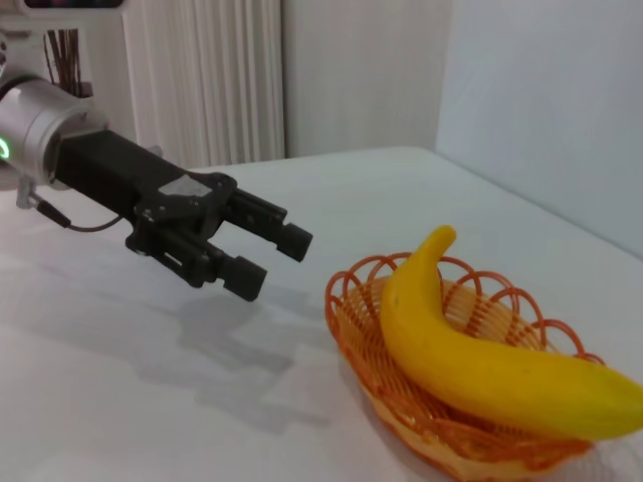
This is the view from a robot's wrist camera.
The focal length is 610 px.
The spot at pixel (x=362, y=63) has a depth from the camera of 143.0 cm.
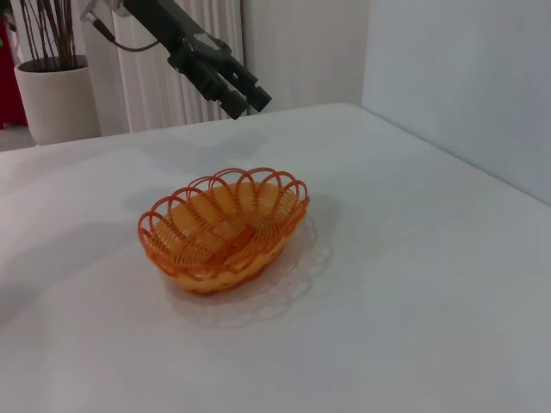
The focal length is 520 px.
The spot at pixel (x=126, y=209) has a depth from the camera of 55.8 cm.
